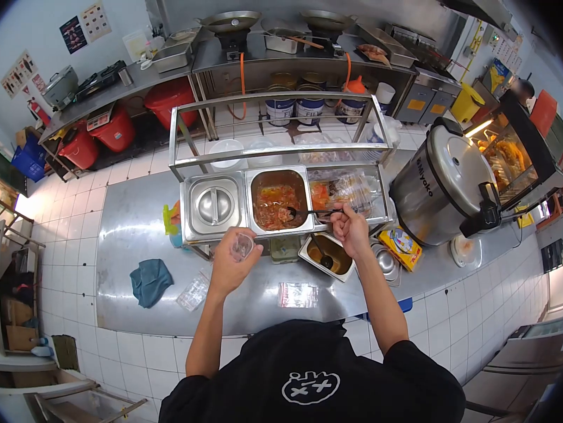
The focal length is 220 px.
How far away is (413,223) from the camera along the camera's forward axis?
2.468ft

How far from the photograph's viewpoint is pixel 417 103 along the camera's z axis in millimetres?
1856

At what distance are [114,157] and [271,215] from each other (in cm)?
235.9

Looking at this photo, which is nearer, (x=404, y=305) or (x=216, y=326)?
(x=216, y=326)

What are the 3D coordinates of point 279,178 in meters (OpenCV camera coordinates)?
(-0.005, -0.102, 0.666)

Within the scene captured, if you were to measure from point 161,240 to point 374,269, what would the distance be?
0.749 m

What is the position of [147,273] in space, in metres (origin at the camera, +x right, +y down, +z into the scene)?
(-0.480, 0.225, 0.647)

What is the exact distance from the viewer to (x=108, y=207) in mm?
781

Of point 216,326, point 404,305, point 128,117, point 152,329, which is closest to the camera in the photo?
point 216,326

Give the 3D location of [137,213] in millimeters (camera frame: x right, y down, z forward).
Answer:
(-622, 3, 783)

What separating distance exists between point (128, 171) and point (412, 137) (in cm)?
342.8

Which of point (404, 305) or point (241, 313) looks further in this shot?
point (404, 305)

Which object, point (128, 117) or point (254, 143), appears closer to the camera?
point (254, 143)

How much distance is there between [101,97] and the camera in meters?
1.381

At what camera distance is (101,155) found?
5.798 feet

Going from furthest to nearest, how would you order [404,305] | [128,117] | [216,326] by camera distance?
[128,117] → [404,305] → [216,326]

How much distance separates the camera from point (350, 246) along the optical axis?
0.488 metres

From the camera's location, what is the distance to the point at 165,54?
4.024 ft

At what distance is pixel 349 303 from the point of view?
1.535m

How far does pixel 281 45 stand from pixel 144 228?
5.142 feet

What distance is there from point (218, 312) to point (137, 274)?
530 millimetres

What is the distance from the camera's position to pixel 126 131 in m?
1.774

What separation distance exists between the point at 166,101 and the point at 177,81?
256mm
